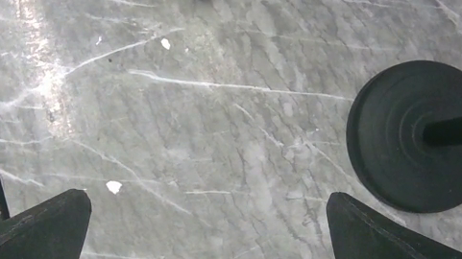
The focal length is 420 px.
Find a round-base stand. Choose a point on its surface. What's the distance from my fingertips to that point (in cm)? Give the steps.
Where the fingertips would meet: at (204, 202), depth ≈ 14.9 cm
Round-base stand: at (424, 177), depth ≈ 28.8 cm
Forward = object depth - fingertip depth = 28.8 - 14.9 = 13.9 cm
Right of the fingertips ≈ 14.7 cm
Down from the fingertips ≈ 0.1 cm
Distance = √(forward² + right² + down²) = √(13.9² + 14.7² + 0.1²) = 20.2 cm
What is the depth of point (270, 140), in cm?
29.7
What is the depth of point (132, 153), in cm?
29.0
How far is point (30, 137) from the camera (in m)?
0.28
